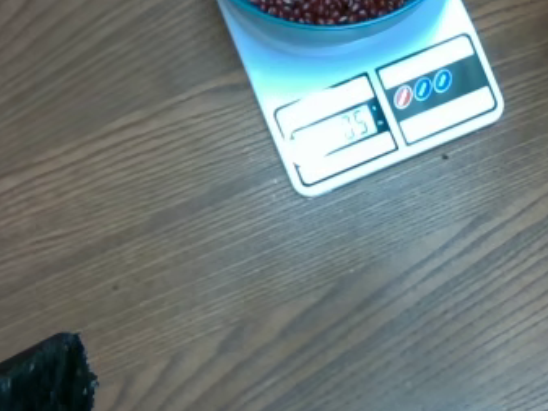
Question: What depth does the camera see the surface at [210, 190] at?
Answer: 374 mm

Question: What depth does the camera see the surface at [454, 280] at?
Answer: 346 mm

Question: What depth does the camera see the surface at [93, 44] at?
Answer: 394 mm

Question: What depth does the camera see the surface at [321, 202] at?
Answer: 363 mm

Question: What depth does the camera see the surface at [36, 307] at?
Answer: 385 mm

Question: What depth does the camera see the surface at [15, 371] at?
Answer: 84 mm

